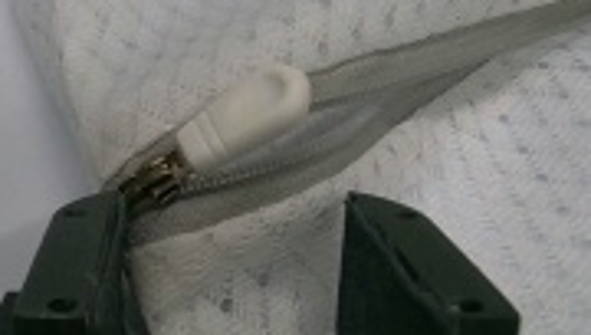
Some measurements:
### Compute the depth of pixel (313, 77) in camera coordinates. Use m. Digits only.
0.102

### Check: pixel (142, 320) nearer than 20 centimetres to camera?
Yes

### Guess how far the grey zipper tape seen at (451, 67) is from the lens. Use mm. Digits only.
122

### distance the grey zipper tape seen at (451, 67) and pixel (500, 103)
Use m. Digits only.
0.012

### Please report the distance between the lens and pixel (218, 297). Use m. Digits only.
0.092

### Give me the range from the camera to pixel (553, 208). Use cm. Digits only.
11.4

